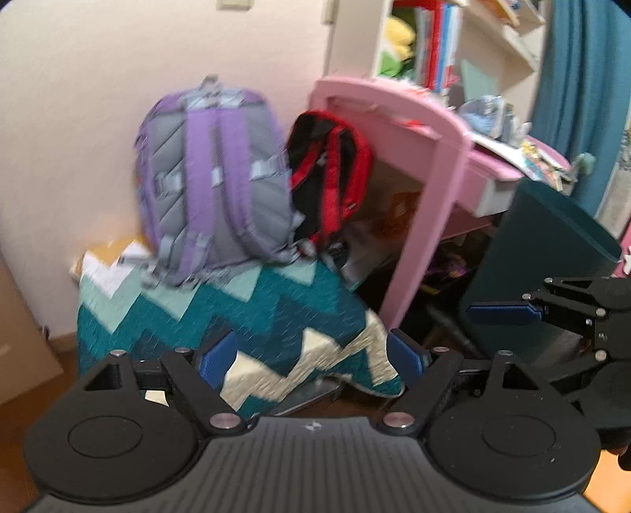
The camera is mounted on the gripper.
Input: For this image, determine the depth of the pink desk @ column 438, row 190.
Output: 46.3 centimeters.
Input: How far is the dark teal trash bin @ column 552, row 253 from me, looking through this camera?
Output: 30.0 centimeters.
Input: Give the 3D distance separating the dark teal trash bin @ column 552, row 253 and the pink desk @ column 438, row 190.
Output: 22.4 centimeters.
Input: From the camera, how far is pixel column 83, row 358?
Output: 38.1 centimeters.
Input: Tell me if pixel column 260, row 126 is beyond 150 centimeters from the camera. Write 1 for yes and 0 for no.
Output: 0
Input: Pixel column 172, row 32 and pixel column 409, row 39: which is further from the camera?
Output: Pixel column 409, row 39.
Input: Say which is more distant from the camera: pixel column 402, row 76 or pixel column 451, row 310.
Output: Pixel column 402, row 76.
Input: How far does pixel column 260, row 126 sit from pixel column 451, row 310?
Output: 54.8 centimeters.
